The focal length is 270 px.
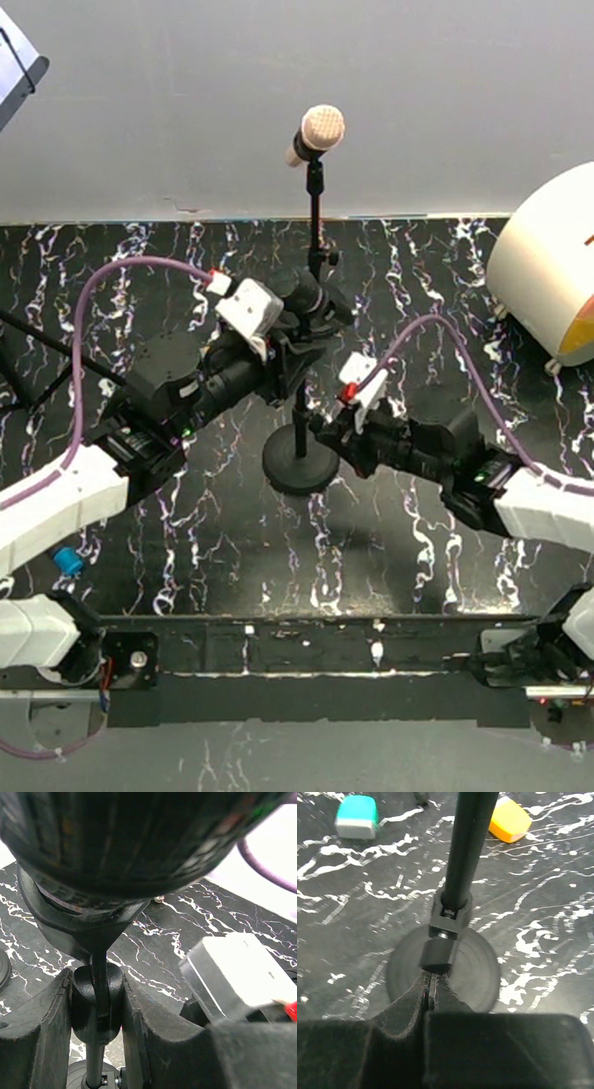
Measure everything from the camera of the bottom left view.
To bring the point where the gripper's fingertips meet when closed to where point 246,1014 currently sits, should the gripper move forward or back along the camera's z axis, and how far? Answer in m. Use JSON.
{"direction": "back", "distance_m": 0.018}

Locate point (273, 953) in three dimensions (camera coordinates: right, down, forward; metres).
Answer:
(0.237, 0.026, 0.563)

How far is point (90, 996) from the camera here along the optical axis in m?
0.105

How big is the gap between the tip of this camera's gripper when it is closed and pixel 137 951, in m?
0.349

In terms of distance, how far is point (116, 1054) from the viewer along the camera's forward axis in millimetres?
370

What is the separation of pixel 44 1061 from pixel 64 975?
2.75 inches

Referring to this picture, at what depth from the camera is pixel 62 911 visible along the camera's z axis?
0.082 m

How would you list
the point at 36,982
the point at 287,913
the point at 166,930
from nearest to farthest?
1. the point at 36,982
2. the point at 166,930
3. the point at 287,913

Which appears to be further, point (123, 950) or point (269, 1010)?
point (123, 950)

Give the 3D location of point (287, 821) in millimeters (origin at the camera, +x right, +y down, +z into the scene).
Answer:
(270, -235, 584)

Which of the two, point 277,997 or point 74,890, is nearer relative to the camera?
point 74,890

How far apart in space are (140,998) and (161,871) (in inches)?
2.27

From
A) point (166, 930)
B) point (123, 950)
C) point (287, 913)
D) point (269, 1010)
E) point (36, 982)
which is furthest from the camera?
point (287, 913)

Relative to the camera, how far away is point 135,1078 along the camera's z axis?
0.248 feet

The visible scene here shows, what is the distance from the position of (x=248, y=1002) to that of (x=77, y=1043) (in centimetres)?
30.5

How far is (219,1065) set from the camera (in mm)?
33

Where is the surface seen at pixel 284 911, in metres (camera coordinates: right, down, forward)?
(0.299, -0.065, 0.661)

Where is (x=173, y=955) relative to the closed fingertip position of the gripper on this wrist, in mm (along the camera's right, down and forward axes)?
(71, 9, 362)

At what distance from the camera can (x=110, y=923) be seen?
0.089 metres

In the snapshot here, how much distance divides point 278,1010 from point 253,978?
1.6cm

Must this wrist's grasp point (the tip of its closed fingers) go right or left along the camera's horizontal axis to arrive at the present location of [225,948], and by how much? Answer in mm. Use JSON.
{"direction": "right", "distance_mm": 65}

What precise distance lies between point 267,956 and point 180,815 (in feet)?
0.398

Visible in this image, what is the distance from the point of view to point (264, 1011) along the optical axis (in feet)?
0.406

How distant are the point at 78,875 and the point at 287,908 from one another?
2.274 ft

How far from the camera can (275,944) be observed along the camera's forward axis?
22.97 inches

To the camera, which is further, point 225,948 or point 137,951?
point 137,951

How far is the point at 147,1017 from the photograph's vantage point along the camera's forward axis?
0.268 ft
